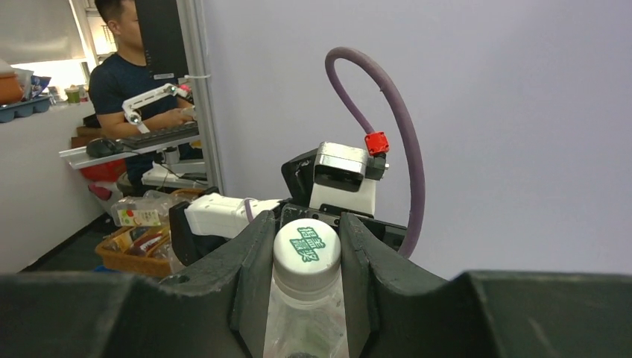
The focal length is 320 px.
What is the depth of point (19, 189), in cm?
206.5
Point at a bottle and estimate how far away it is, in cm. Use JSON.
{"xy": [317, 297], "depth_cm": 13.1}
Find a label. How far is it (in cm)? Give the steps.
Position in the image: (133, 218)
Opposite edges: (119, 218), (159, 217)
Span in pixels = √((159 - 119)² + (218 - 217)²) = 40 px
True span ≈ 12.5 cm
Distance from the camera = focal length × true span / span in pixels = 320 × 12.5 / 40 = 100.0 cm
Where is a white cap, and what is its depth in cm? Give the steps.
Position in the image: (308, 240)
Opposite edges: (307, 218), (307, 300)
Span in pixels = 300 - 218 = 82 px
True span ≈ 3.3 cm
Distance from the camera = focal length × true span / span in pixels = 320 × 3.3 / 82 = 12.9 cm
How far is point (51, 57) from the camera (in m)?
2.451
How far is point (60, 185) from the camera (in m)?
2.318
